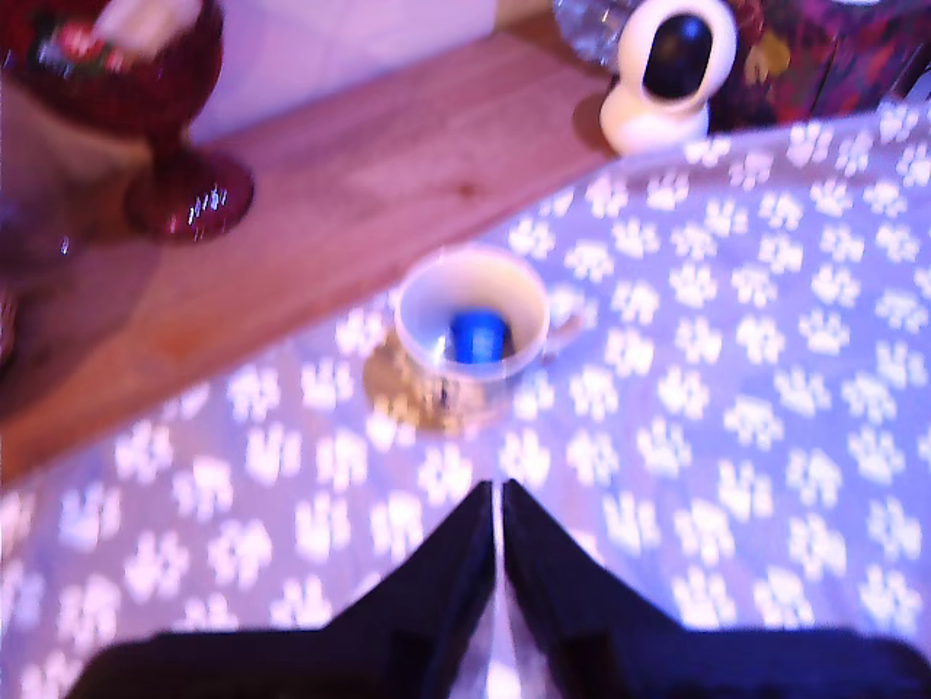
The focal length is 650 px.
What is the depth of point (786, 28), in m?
0.452
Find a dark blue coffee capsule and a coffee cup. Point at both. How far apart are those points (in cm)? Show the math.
Dark blue coffee capsule: at (477, 335), depth ≈ 36.0 cm
Coffee cup: at (422, 313), depth ≈ 35.9 cm
Gap across the image ≈ 3.3 cm
Depth gap = 36.0 - 35.9 = 0.1 cm
Straight-line distance = √(gap across the image² + depth gap²) = √(3.3² + 0.1²) = 3.3 cm
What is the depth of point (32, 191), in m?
0.459
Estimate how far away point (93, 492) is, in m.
0.351
